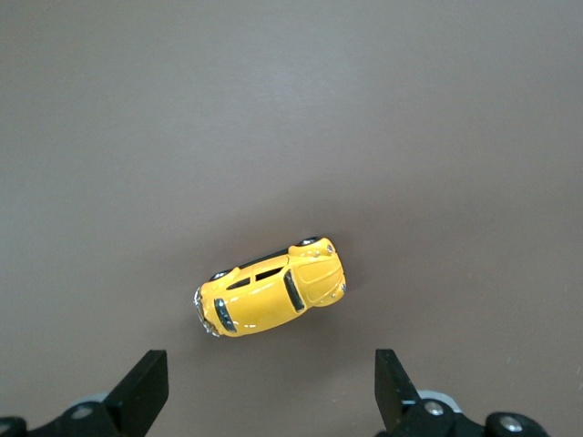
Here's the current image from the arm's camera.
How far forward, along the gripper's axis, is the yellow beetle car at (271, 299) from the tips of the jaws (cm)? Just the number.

7.0

